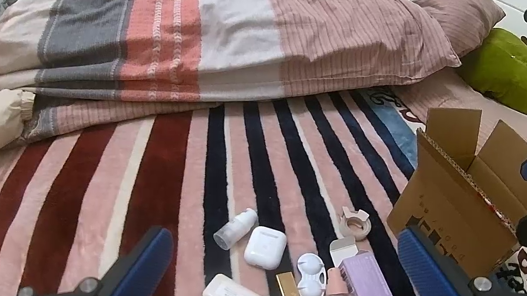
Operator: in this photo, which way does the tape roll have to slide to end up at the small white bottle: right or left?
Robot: left
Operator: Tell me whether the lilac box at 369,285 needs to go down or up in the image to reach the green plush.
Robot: up
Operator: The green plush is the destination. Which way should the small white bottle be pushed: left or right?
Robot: right
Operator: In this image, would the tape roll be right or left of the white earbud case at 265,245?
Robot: right
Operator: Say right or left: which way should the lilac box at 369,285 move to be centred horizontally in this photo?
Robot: left
